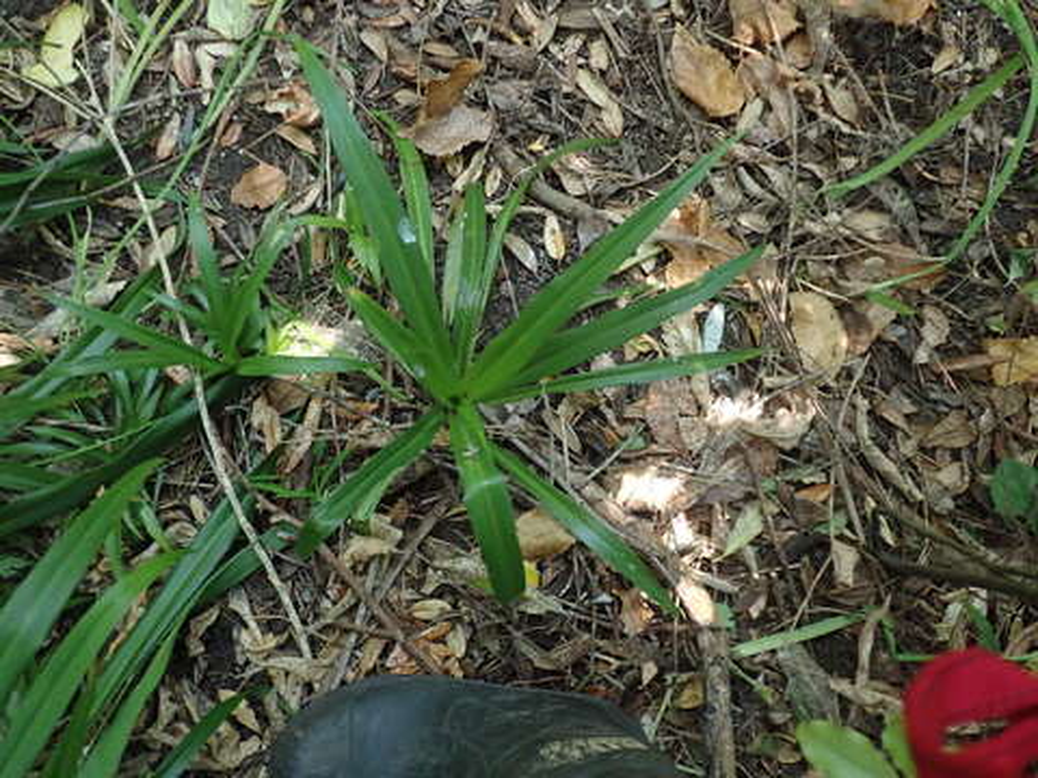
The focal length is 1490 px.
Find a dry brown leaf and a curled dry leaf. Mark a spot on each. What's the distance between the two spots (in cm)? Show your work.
Dry brown leaf: at (695, 243), depth ≈ 110.6 cm
Curled dry leaf: at (450, 115), depth ≈ 112.2 cm
Gap across the image ≈ 20.7 cm
Depth gap = 112.2 − 110.6 = 1.6 cm
Straight-line distance = √(gap across the image² + depth gap²) = √(20.7² + 1.6²) = 20.8 cm
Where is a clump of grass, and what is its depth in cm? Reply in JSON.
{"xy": [507, 355], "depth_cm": 96.7}
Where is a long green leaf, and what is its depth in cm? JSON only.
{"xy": [377, 206], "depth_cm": 96.1}
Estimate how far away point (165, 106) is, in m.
1.126
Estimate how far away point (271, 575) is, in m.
1.015
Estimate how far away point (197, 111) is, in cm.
112.5
